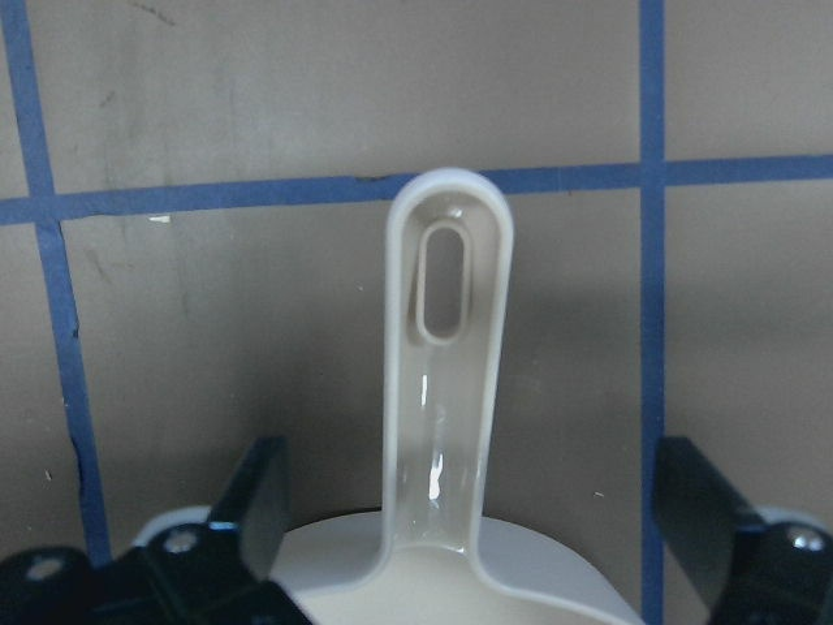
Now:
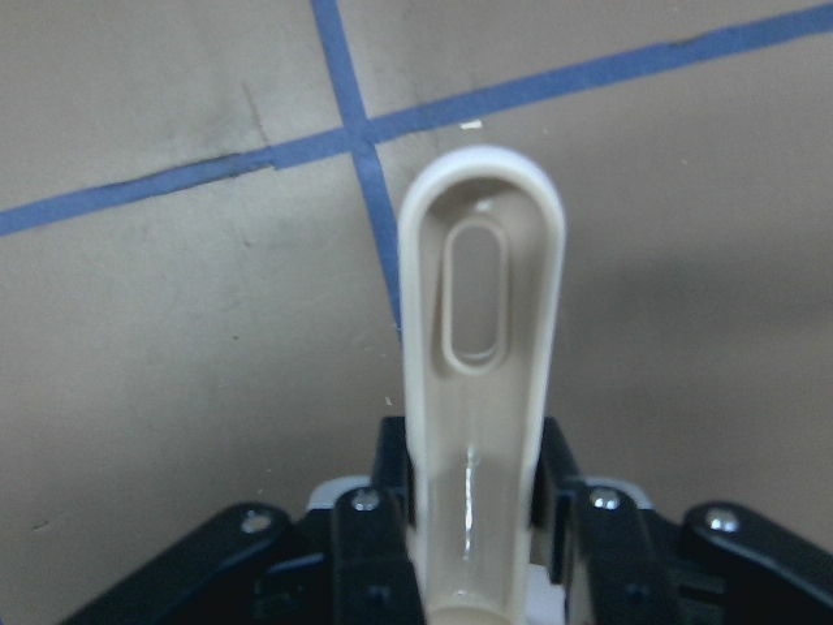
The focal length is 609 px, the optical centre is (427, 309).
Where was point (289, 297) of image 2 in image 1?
out of view
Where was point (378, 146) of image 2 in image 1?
[63, 222]
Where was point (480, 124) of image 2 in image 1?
[169, 219]
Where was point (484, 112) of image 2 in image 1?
[174, 209]
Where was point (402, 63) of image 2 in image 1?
[97, 146]
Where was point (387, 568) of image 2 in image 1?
on the gripper
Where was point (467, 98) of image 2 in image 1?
[159, 192]
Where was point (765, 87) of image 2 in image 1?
[438, 234]
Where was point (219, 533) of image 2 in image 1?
on the gripper
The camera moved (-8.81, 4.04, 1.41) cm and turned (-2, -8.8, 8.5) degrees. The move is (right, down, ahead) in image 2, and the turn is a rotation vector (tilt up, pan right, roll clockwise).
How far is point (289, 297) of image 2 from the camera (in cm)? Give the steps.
In image 1: out of view, so can't triangulate
Depth ≈ 25.3 cm
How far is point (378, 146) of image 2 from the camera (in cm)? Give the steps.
In image 1: (63, 222)
Lens distortion: small
With the camera's turn undone = (63, 222) rotated by (2, 8.8, -8.5) degrees = (169, 252)
Parallax in x = 169 − 378 = -209 px
Pixels from centre = 169 − 427 = -258 px
Depth = (focal length × move right − pixels from centre × move ahead) ÷ parallax = (609 × (-8.81) − (-258) × 1.41) ÷ (-209) = (-5365.29 − (-363.78)) ÷ (-209) = -5001.51 ÷ (-209) = 23.9 cm
